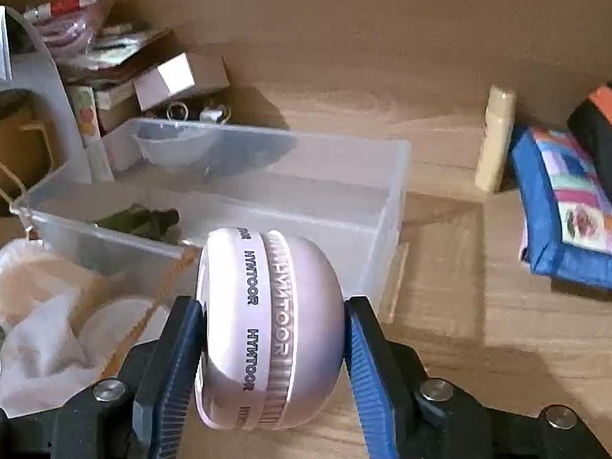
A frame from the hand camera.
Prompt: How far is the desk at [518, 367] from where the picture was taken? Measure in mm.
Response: 217 mm

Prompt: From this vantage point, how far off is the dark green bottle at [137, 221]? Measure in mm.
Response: 307 mm

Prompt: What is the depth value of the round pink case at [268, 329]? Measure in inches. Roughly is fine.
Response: 4 in

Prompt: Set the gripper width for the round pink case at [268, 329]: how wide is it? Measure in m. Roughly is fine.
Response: 0.03 m

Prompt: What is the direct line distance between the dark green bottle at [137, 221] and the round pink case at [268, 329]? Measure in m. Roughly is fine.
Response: 0.23 m

